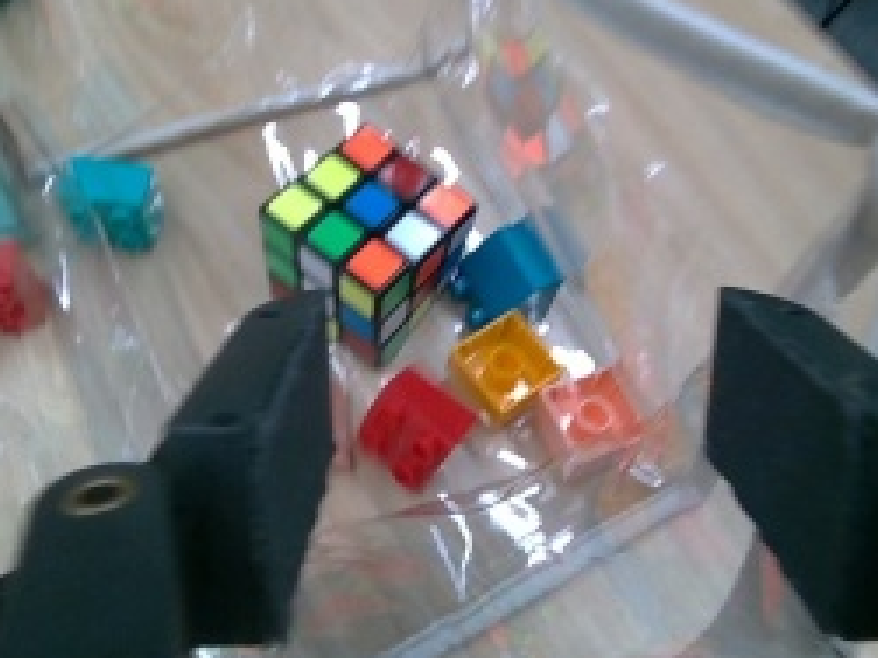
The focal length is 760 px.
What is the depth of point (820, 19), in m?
1.560
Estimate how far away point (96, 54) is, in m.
0.365
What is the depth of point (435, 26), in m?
0.395
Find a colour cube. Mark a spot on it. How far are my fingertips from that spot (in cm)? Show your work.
Where the fingertips would meet: at (517, 335), depth ≈ 11.2 cm
Colour cube: at (369, 225), depth ≈ 26.6 cm
Ahead = object depth - fingertip depth = 26.6 - 11.2 = 15.4 cm
Right of the fingertips ≈ -4.0 cm
Down from the fingertips ≈ -2.9 cm
Distance = √(ahead² + right² + down²) = √(15.4² + (-4.0)² + (-2.9)²) = 16.2 cm
